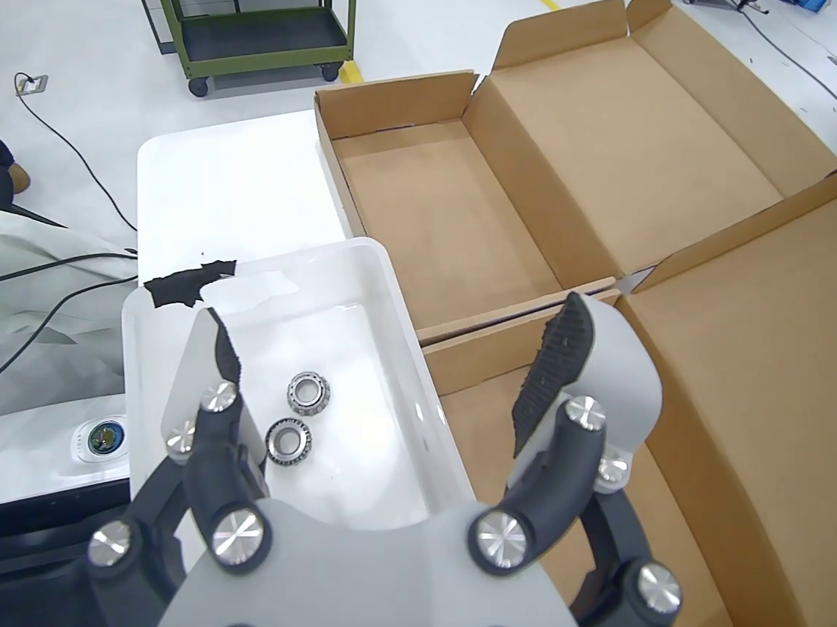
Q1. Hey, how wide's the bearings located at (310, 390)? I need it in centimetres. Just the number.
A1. 4

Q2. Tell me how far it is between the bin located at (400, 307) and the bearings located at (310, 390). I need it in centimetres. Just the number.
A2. 12

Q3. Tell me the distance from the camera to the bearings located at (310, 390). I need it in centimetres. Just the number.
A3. 31

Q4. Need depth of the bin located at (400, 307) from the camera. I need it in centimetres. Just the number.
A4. 26

